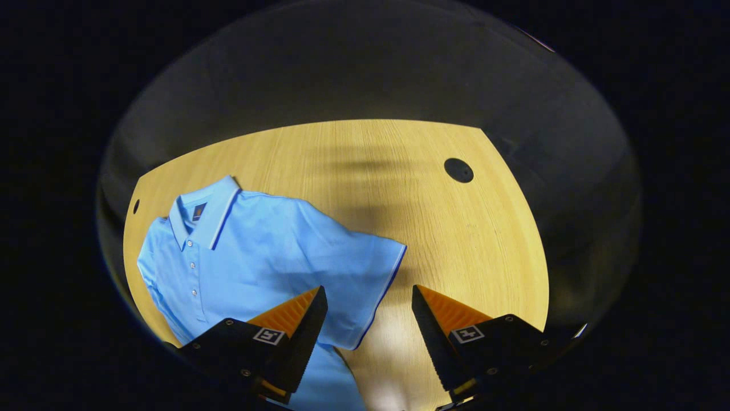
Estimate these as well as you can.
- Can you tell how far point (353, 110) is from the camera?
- 0.284 meters
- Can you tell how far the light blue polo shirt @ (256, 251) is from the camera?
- 0.173 meters
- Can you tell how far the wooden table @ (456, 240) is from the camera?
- 0.196 meters
